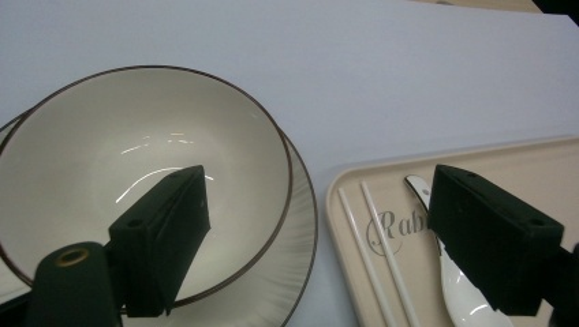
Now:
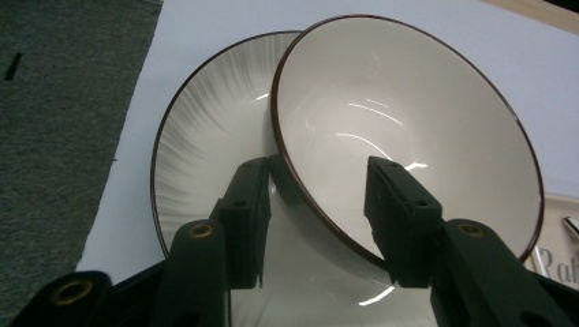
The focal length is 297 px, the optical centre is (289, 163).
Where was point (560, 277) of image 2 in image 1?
[402, 231]
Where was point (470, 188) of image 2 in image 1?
[262, 193]
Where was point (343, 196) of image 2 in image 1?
hidden
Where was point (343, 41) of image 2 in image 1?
[99, 98]
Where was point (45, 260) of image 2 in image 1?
out of view
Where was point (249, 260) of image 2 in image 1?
on the gripper
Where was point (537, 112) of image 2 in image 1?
[380, 84]
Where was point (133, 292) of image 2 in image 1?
on the gripper
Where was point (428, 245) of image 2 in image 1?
on the gripper
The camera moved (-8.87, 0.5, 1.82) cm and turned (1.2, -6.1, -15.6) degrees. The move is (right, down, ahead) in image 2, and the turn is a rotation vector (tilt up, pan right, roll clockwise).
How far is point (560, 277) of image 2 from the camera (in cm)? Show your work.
In image 1: (402, 231)
Lens distortion: small
Without the rotation = (402, 231) rotated by (-1.2, 6.1, 15.6) degrees = (415, 274)
Disparity in x = 415 - 560 = -145 px
Pixels from centre = 415 - 289 = 126 px
Depth = (focal length * move right - pixels from centre * move ahead) / disparity = (297 * (-8.87) - 126 * 1.82) / (-145) = (-2634.39 - 229.32) / (-145) = -2863.71 / (-145) = 19.7 cm
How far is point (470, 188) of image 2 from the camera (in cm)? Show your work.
In image 1: (262, 193)
Lens distortion: small
Without the rotation = (262, 193) rotated by (-1.2, 6.1, 15.6) degrees = (285, 195)
Disparity in x = 285 - 470 = -185 px
Pixels from centre = 285 - 289 = -4 px
Depth = (focal length * move right - pixels from centre * move ahead) / disparity = (297 * (-8.87) - (-4) * 1.82) / (-185) = (-2634.39 - (-7.28)) / (-185) = -2627.11 / (-185) = 14.2 cm
